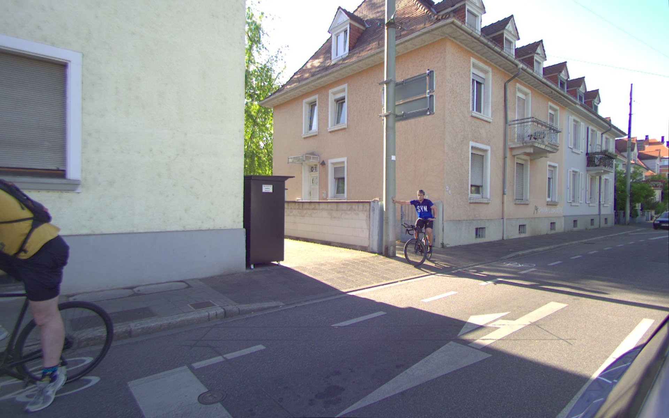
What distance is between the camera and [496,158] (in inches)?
572

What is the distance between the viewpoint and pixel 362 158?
49.8 ft

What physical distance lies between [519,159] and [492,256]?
800 centimetres

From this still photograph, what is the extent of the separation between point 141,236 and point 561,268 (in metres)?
9.40

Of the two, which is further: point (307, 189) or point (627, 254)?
point (307, 189)

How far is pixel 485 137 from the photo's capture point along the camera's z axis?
45.7 feet

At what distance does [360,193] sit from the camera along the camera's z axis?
50.3 ft

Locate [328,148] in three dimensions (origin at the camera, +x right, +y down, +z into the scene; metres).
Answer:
(-0.09, -2.66, 16.98)

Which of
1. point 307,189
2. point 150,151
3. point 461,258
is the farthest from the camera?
point 307,189

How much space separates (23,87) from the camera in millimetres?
5115

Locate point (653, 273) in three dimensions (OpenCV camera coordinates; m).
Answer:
(7.47, 1.52, 7.98)

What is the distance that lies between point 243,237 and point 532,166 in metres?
15.6

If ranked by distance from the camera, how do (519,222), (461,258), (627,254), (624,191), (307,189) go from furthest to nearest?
(624,191)
(307,189)
(519,222)
(627,254)
(461,258)

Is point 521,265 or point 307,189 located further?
point 307,189

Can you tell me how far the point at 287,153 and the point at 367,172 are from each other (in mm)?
6421

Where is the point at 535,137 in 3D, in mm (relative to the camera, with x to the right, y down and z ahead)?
(10228, -3258, 17216)

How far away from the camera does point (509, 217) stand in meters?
15.4

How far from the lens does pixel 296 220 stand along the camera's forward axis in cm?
1309

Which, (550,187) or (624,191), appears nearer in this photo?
(550,187)

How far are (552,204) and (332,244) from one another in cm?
1427

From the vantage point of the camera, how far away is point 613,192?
2756cm

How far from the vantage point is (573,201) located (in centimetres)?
2125

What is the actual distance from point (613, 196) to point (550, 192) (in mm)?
13507
